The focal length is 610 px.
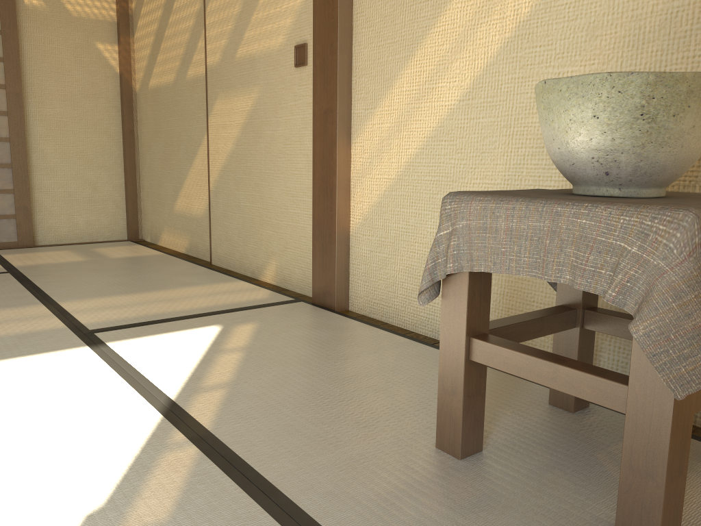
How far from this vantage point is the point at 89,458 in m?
1.34

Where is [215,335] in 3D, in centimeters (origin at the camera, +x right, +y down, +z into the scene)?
(-51, 27, 229)

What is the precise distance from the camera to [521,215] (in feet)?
3.76

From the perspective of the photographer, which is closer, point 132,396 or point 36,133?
point 132,396

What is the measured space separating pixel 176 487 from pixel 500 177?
1363 mm

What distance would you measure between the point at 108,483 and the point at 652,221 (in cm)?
113

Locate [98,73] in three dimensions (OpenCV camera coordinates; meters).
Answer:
(-1.93, -1.46, 4.67)

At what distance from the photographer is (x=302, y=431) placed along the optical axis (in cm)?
149

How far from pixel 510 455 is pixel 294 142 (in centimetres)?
201

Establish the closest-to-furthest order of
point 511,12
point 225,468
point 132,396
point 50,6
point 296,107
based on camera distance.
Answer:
point 225,468 < point 132,396 < point 511,12 < point 296,107 < point 50,6

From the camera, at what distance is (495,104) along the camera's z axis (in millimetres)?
1990

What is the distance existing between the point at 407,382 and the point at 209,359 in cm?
66

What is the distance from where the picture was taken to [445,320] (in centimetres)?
135

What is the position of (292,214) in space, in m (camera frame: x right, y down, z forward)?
(-0.29, -0.25, 3.06)

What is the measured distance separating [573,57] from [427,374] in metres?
1.04

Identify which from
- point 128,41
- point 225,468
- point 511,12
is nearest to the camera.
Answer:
point 225,468

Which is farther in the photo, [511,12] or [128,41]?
[128,41]

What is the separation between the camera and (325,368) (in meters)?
1.94

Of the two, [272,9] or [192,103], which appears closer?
[272,9]

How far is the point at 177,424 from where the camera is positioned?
59.8 inches

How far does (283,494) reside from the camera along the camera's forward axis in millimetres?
1208

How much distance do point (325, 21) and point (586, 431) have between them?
6.27 ft

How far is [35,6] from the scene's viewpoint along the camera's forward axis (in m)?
4.35
